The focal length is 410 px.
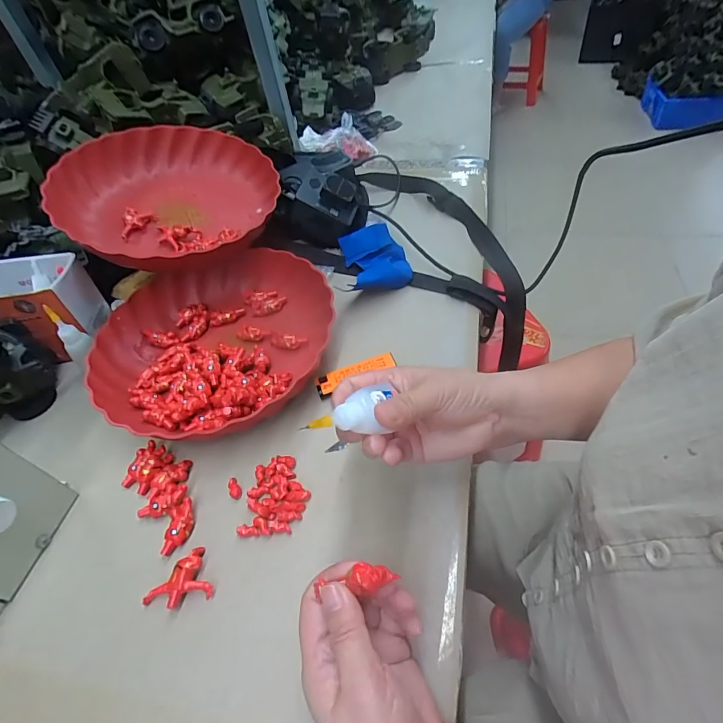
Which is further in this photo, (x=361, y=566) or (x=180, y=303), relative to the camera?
(x=180, y=303)

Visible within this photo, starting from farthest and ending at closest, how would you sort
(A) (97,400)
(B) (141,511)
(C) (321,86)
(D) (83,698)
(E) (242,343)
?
(C) (321,86) > (E) (242,343) > (A) (97,400) > (B) (141,511) > (D) (83,698)

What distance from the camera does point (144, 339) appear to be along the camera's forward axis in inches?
18.64

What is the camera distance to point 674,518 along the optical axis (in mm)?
196

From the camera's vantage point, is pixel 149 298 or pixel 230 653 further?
pixel 149 298

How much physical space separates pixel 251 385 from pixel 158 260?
0.161 metres

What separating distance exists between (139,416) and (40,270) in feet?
0.683

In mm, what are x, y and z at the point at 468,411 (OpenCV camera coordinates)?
(74, 35, 284)

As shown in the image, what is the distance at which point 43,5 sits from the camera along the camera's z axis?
0.835 m

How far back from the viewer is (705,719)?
156mm

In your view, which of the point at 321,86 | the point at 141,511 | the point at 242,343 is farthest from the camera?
the point at 321,86

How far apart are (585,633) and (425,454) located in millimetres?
143

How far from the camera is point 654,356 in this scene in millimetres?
249

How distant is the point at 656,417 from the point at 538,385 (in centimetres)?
9.2

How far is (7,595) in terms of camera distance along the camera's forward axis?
0.313m

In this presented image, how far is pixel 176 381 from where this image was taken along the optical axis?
0.425 metres

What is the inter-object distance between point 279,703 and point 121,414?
0.273 metres

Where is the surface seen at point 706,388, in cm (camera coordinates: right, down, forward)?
(18.0, 1.4, 21.2)

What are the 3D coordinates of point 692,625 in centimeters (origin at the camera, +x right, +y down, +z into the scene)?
(14.0, 11.2, 17.2)

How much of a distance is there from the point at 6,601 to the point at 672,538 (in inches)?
17.36

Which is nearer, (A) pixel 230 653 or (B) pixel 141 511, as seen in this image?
(A) pixel 230 653

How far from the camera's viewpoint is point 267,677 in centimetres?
26.8

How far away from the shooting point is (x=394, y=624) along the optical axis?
261 mm
